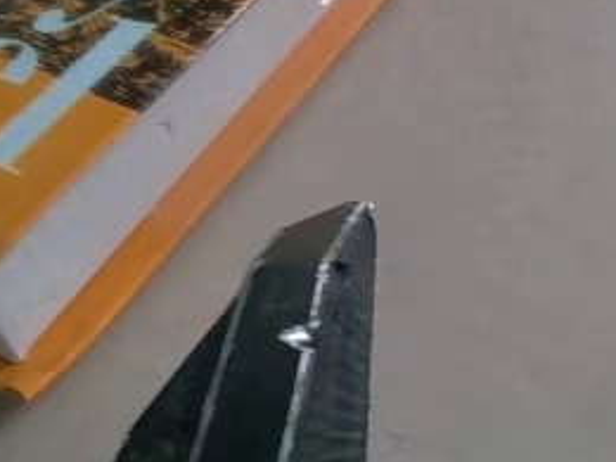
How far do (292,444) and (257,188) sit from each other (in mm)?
113

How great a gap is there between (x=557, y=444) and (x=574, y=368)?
13 mm

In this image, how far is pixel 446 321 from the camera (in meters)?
0.154

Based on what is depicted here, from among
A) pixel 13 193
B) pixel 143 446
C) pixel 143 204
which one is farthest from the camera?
pixel 143 204

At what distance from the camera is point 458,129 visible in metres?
0.178

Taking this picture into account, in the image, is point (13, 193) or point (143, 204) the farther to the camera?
point (143, 204)

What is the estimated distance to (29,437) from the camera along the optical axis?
0.495ft

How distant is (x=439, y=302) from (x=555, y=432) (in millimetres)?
29

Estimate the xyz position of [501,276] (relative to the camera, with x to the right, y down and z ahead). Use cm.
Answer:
(3.3, 0.8, 15.7)

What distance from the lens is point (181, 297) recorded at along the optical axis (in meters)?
0.163

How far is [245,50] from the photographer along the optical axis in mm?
168

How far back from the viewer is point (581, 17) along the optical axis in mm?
193

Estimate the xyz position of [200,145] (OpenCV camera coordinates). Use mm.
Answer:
(-19, -16, 171)

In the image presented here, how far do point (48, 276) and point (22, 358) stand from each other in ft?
0.048

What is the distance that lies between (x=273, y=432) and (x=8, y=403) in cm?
10.0

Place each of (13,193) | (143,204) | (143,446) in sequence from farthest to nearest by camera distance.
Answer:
(143,204)
(13,193)
(143,446)

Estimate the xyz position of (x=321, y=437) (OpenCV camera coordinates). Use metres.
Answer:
(0.001, 0.015, 0.072)

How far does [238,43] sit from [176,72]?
17 mm

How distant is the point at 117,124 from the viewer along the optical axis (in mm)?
147

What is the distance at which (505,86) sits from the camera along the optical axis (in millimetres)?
184

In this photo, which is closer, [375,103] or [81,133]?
[81,133]

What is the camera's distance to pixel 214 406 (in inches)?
2.75

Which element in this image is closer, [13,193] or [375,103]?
[13,193]
